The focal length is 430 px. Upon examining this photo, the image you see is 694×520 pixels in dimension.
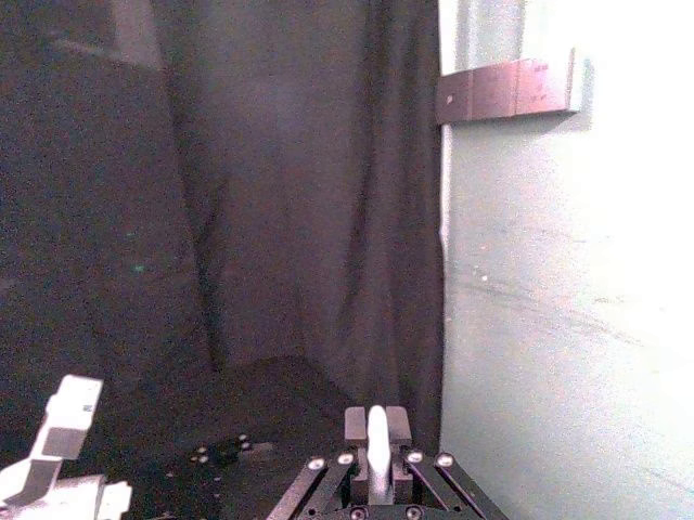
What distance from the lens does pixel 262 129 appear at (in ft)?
2.566

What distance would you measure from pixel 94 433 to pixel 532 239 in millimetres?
793

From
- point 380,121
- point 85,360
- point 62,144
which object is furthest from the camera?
point 380,121

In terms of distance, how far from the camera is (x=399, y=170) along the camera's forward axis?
2.811 ft

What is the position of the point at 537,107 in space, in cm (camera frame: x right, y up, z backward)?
(29.8, 23.9, -66.2)

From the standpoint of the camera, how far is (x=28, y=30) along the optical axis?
61.2 cm

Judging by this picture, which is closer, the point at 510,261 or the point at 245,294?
the point at 510,261

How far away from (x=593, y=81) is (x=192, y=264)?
723mm

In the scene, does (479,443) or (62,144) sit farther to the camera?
(479,443)

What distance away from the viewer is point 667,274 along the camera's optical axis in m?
0.584

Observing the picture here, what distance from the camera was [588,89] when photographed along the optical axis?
2.068 feet

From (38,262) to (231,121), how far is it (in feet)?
1.274

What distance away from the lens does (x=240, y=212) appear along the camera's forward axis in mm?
808

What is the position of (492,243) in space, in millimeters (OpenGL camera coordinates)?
(279, 33, -814)

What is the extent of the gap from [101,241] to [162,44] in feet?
1.098

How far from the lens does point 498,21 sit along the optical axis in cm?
73.3

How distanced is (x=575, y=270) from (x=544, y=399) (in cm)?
24.8

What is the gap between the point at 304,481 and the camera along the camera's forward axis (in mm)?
119

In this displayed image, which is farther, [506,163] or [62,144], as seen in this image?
[506,163]

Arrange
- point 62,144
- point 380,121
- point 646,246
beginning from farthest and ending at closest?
point 380,121
point 62,144
point 646,246

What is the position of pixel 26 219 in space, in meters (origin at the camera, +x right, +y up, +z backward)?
(-0.491, 0.064, -0.650)

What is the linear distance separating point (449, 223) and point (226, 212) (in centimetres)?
45.2

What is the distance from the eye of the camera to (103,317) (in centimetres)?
73.4
